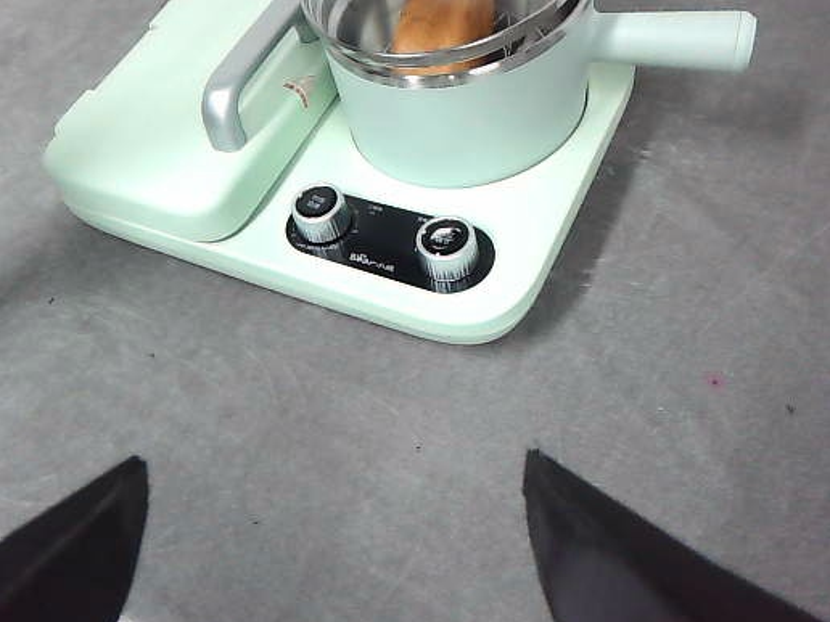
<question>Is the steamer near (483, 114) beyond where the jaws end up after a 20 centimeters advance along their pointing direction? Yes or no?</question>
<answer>yes</answer>
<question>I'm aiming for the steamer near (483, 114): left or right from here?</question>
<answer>right</answer>
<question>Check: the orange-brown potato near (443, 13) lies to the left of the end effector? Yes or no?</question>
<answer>no</answer>
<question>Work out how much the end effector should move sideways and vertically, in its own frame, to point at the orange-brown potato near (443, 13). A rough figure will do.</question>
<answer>right 2 inches, up 3 inches</answer>
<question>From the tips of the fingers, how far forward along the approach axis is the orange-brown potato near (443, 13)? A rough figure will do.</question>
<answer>13 inches</answer>
